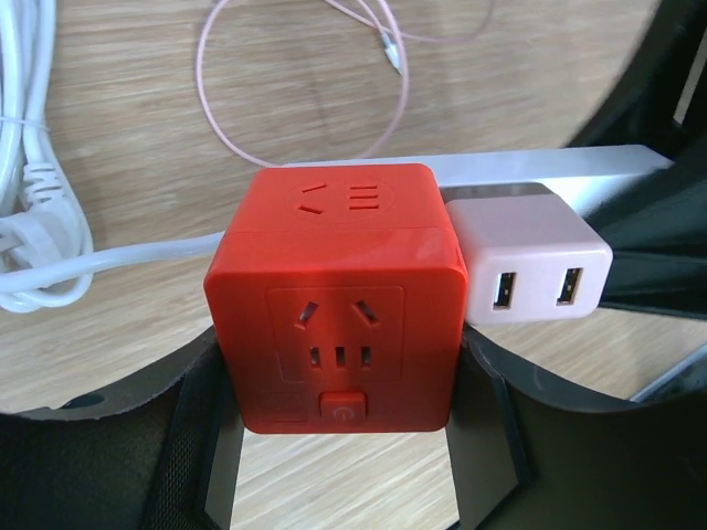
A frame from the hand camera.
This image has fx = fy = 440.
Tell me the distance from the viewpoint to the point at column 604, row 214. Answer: About 5.8 in.
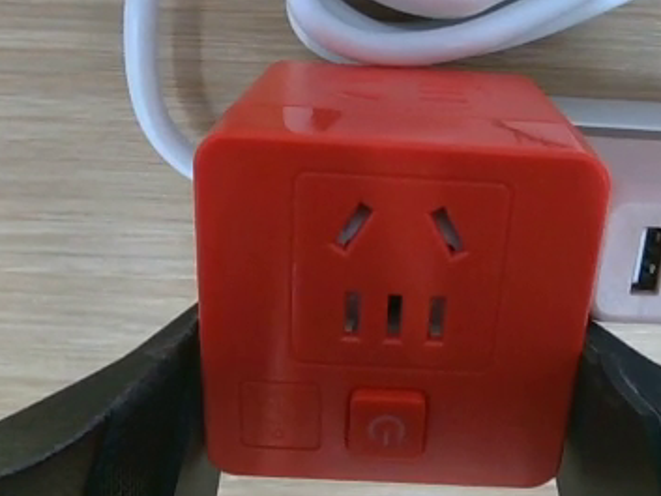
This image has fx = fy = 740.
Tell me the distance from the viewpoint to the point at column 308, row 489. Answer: About 9.2 in.
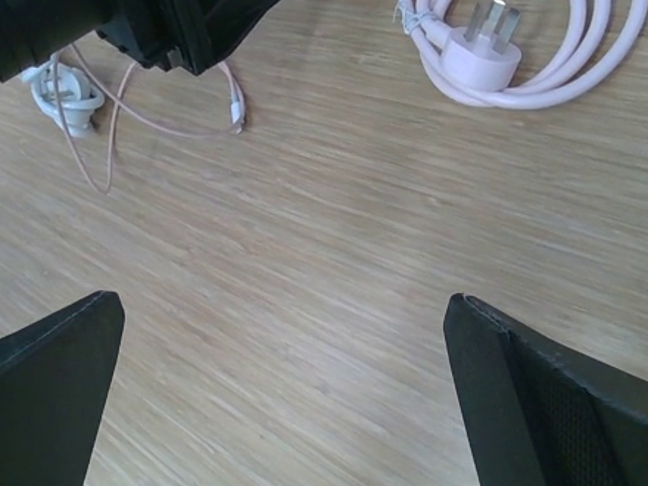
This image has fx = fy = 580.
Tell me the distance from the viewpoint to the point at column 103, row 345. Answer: About 5.4 in.
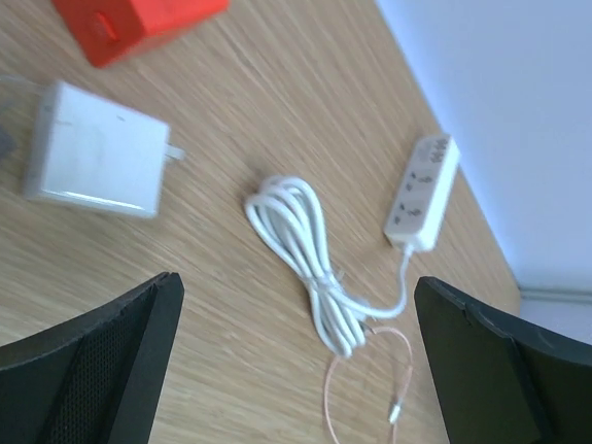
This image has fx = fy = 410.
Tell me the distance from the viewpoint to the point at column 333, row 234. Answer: About 15.0 in.
